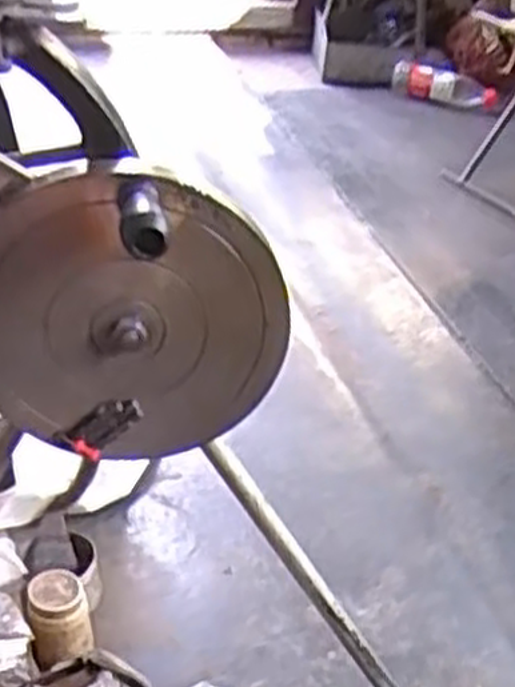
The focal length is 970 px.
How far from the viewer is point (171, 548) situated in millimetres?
919

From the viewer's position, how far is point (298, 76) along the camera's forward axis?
6.135 feet

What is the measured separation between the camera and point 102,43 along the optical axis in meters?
1.95

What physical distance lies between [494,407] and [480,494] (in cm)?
14.7

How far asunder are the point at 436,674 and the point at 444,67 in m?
1.25

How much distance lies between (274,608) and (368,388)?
375mm

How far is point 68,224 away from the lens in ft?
1.55

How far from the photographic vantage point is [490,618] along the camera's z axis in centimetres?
87.8

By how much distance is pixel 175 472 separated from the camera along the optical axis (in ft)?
3.27

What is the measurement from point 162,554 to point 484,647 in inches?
12.37

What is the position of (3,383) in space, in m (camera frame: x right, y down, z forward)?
(-0.130, 0.023, 0.516)

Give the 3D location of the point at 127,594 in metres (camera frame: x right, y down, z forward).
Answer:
(-0.118, 0.227, 0.867)

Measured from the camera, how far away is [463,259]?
137.5 centimetres

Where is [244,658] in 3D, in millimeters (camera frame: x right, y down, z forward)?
(-12, 273, 818)

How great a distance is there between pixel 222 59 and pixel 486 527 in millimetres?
1200

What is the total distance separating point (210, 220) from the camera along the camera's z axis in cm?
48.2

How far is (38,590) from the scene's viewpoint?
77.5 cm

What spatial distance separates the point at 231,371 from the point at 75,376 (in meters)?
0.08
